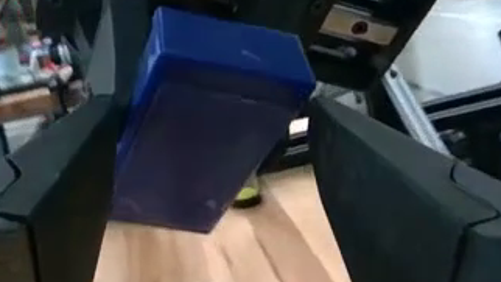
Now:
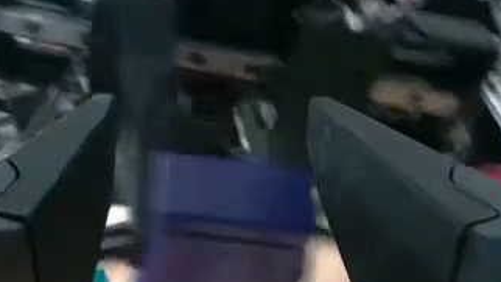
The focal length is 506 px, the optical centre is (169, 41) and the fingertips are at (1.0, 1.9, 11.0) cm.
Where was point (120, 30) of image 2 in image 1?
out of view
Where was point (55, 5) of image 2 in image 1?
out of view
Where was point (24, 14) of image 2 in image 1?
out of view
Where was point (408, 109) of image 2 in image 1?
[352, 39]
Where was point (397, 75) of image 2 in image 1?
[347, 4]
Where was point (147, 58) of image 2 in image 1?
out of view
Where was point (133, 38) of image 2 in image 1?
out of view
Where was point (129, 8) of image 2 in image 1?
out of view
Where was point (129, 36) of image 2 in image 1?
out of view
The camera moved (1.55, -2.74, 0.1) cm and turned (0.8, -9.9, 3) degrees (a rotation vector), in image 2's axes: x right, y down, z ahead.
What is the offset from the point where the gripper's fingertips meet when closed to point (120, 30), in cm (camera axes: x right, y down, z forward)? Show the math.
In image 1: out of view, so can't triangulate
Depth by eye ≈ 15.4 cm
Right of the camera = (x - centre x) × depth / focal length = (120 - 169) × 15.4 / 506 = -1.5 cm
Down from the camera = (y - centre y) × depth / focal length = (30 - 41) × 15.4 / 506 = -0.3 cm
From the fingertips = (right, down, depth) - fingertips = (-1.5, -0.3, 15.4) - (1.0, 1.9, 11.0) = (-2.5, -2.2, 4.4) cm
Between the fingers? no
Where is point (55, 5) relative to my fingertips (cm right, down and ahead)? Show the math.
In image 1: out of view, so can't triangulate
Depth by eye ≈ 18.0 cm
Right of the camera = (x - centre x) × depth / focal length = (55 - 169) × 18.0 / 506 = -4.1 cm
Down from the camera = (y - centre y) × depth / focal length = (5 - 41) × 18.0 / 506 = -1.3 cm
From the fingertips = (right, down, depth) - fingertips = (-4.1, -1.3, 18.0) - (1.0, 1.9, 11.0) = (-5.1, -3.2, 7.0) cm
Between the fingers? no
